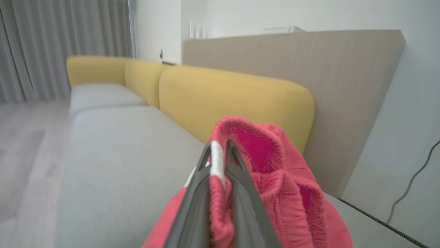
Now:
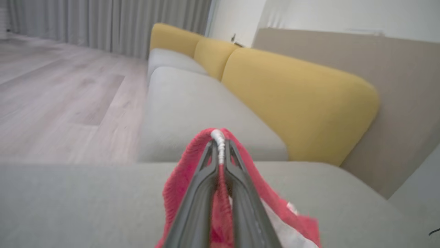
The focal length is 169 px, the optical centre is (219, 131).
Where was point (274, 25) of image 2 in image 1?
[197, 36]
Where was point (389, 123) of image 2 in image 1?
[329, 117]
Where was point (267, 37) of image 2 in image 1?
[194, 50]
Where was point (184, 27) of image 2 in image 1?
[106, 50]
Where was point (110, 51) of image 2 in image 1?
[24, 100]
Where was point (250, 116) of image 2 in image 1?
[195, 152]
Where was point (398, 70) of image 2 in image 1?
[322, 64]
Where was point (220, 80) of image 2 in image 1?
[158, 107]
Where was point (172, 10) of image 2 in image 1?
[86, 37]
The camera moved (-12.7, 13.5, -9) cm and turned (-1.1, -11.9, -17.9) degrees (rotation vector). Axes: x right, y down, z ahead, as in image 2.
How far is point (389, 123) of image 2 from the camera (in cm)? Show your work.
Match in image 1: (329, 117)
Lens distortion: too large to triangulate
Depth by eye ≈ 69.7 cm
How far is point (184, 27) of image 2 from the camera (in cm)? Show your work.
Match in image 1: (106, 50)
Lens distortion: small
Without the rotation = (106, 50) rotated by (1.1, 11.9, 17.9) degrees = (177, 30)
Parallax in x = 177 − 184 = -7 px, too small to triangulate
Depth by eye ≈ 306.2 cm
